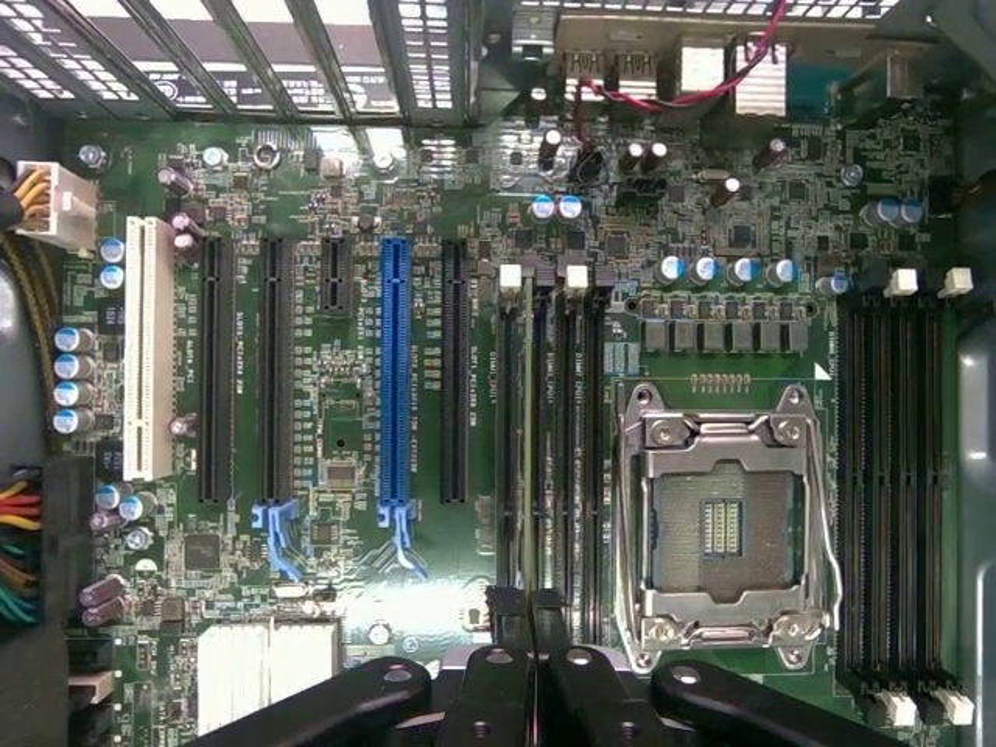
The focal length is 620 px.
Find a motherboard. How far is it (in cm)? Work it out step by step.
Pixel: (430, 369)
Endpoints: (64, 433), (953, 425)
Size in pixels = sqrt((953 - 64)^2 + (433 - 425)^2) = 889 px
True size: about 32.0 cm
Depth = focal length * true size / size in pixels = 620 * 32.0 / 889 = 22.3 cm
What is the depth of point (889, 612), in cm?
22.4
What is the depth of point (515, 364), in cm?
21.8
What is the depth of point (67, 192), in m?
0.193
